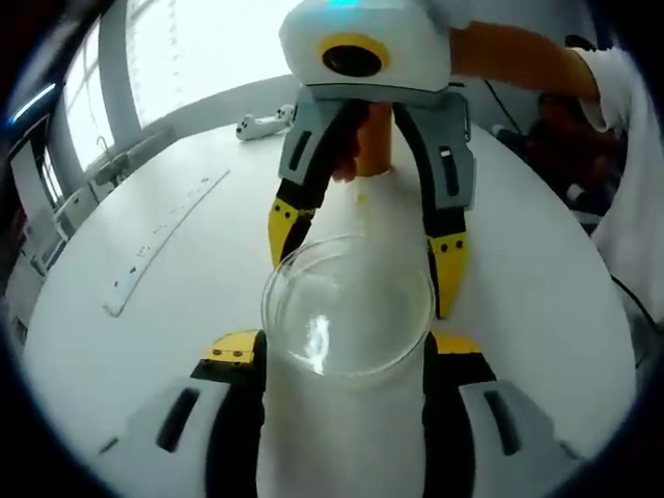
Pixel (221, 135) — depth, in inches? Pixel (221, 135) sits about 22.4 in away.
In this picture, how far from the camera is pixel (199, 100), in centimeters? It's roughly 101.5 cm from the lens.
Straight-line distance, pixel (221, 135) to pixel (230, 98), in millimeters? roughly 749 mm
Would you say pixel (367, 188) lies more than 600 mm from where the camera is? No.
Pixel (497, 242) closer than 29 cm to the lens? Yes.
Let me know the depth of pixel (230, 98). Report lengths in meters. It's roughly 1.016 m from the lens.
